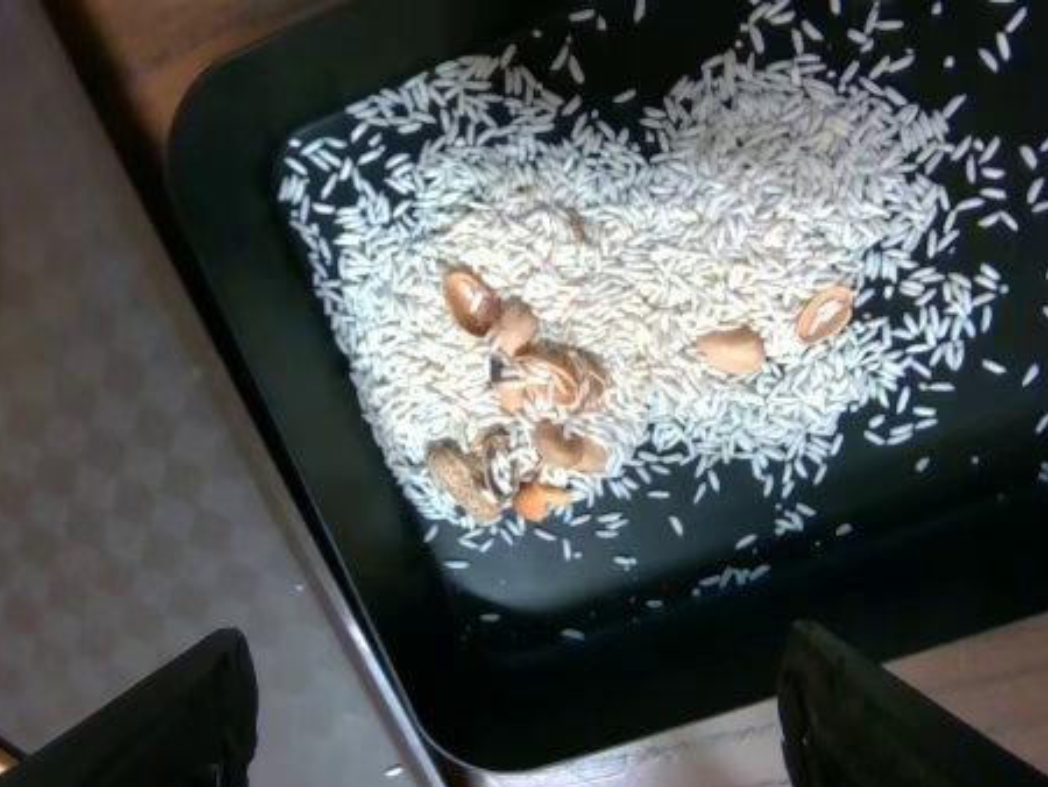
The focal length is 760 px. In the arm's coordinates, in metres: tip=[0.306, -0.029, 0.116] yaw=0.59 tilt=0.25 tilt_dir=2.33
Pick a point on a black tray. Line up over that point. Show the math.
Black tray: pixel (979, 546)
Where the gripper would land: (522, 461)
Offset right in the picture ≈ 0.128 m
Offset up in the picture ≈ -0.021 m
Picture right, in the arm's axes = (cos(yaw), sin(yaw)) = (cos(0.59), sin(0.59)) = (0.831, 0.556)
Picture up, in the arm's axes = (-sin(yaw), cos(yaw)) = (-0.556, 0.831)
Move = offset right × picture right + offset up × picture up = 0.128 × (0.831, 0.556) + (-0.021) × (-0.556, 0.831) = (0.118, 0.054) m
Target = tip + move = (0.306, -0.029) + (0.118, 0.054) = (0.424, 0.025) m
Distance to move = √(0.118² + 0.054²) = 0.130 m
Lined up already (within 0.02 m)? 0.130 ≥ 0.02, so no
